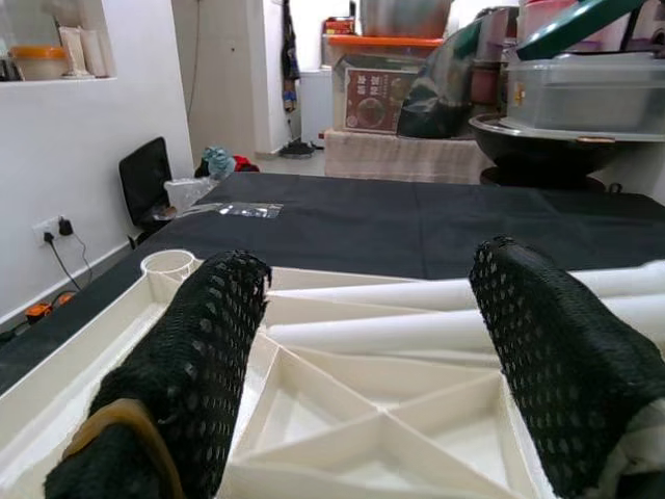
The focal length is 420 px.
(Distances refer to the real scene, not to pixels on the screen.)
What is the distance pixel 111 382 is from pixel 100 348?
0.314 m

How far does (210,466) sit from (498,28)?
1.376 metres

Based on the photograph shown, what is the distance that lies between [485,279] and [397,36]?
1311mm

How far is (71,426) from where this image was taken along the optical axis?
0.870ft

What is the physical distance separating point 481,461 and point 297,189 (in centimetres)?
60.2

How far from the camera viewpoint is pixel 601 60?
2.686ft

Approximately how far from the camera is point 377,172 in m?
1.352

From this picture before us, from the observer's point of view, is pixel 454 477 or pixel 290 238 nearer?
pixel 454 477

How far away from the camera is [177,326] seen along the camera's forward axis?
0.067m

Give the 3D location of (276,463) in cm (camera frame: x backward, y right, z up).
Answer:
(-22.6, -3.0, -11.9)

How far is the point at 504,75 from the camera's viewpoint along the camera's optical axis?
4.068 ft

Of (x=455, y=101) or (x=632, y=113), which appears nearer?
(x=632, y=113)

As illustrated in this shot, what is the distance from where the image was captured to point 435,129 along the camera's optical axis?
1.276 m

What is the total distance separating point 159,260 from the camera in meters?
0.444

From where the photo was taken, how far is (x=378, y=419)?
9.99 inches

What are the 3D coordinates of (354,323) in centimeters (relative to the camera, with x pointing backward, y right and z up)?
(-33.2, 1.8, -6.4)

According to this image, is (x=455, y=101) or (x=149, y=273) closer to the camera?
(x=149, y=273)

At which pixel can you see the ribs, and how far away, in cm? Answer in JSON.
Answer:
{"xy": [384, 417], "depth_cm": 25.3}
